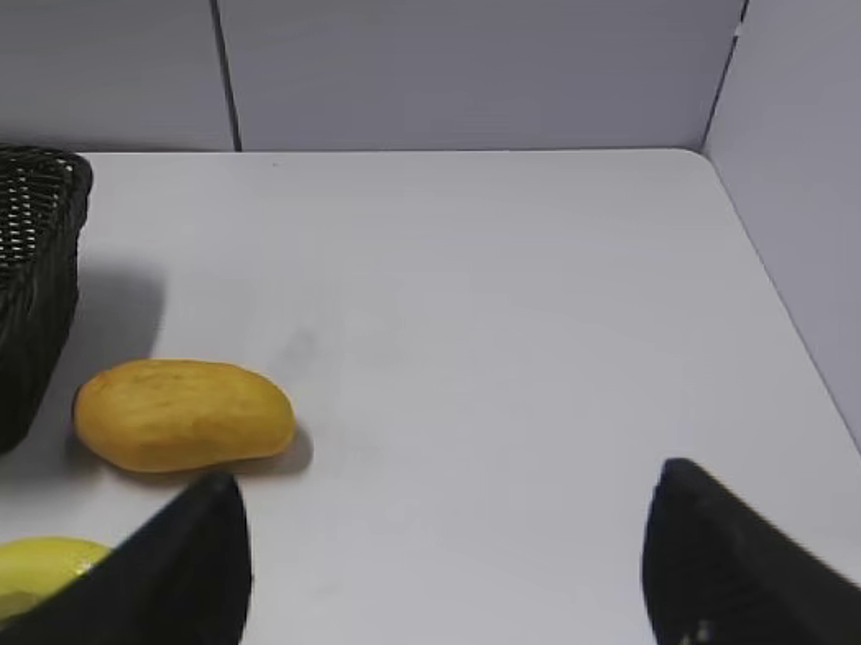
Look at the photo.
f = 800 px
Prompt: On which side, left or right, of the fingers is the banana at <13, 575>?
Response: left

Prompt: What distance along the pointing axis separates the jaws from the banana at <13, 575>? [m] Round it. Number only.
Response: 0.19

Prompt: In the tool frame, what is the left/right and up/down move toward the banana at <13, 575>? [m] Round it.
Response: left by 0.19 and down by 0.16

